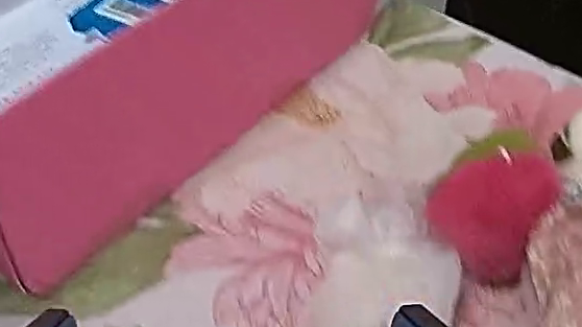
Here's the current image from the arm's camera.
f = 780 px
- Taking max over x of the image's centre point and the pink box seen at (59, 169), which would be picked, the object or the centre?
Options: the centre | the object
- the centre
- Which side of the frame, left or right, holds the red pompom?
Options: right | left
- right
